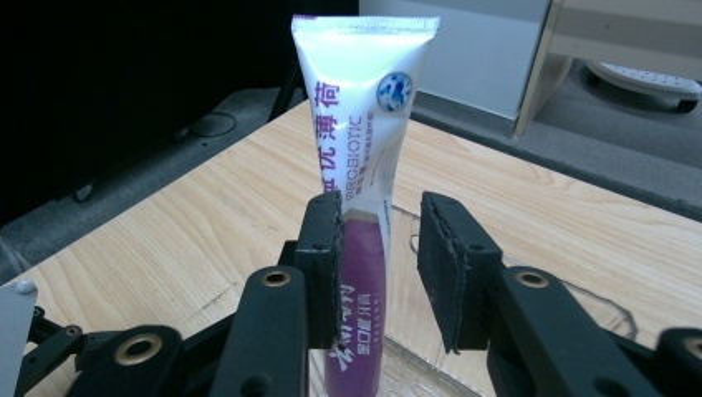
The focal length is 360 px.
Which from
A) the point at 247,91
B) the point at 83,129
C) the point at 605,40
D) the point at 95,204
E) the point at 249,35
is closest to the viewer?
the point at 605,40

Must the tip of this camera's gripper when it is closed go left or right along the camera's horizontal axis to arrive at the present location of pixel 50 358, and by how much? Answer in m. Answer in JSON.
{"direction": "left", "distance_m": 0.163}

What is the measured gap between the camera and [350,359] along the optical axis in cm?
16.0

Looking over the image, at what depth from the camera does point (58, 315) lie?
25.9 centimetres

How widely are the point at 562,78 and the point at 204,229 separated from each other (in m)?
1.70

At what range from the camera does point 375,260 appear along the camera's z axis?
4.75 inches

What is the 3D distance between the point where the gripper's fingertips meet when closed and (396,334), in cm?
14.2

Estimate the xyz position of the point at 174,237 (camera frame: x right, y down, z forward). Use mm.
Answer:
(-149, 32, 305)

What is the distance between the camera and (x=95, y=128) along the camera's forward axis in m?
1.22

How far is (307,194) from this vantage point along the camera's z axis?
1.097 ft

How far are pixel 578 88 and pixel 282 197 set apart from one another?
170.0cm

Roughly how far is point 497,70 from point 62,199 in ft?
5.23

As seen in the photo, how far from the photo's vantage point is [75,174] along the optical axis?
1.24m

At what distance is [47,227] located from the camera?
4.021 ft

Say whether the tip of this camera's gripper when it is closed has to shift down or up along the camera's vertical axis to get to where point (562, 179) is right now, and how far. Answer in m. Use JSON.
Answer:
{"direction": "up", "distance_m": 0.026}

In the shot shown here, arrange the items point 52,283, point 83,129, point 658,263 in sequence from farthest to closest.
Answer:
1. point 83,129
2. point 52,283
3. point 658,263

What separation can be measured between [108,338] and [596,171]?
1383 millimetres

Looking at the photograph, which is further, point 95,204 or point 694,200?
point 95,204

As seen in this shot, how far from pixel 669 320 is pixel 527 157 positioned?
1134 mm

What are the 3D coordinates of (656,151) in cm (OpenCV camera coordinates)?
(106.4, -16.7, 123.4)

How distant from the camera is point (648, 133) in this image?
4.303 ft

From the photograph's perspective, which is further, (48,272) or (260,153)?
(260,153)

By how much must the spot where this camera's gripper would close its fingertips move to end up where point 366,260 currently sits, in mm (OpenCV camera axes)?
(-3, 12, 6)

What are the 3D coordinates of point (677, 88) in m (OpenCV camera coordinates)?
(1.226, -0.415, 1.333)

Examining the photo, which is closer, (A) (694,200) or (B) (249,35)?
(A) (694,200)

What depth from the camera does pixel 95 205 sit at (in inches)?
50.88

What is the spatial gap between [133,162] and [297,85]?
745mm
